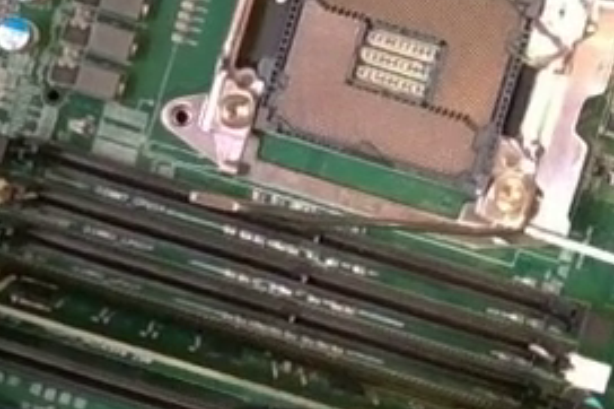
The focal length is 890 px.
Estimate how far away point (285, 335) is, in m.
0.219
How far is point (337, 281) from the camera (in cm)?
21.9
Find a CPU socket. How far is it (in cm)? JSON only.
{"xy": [400, 50], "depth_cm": 22.3}
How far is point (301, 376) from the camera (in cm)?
20.8
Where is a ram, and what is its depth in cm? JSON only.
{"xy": [141, 319], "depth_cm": 21.9}
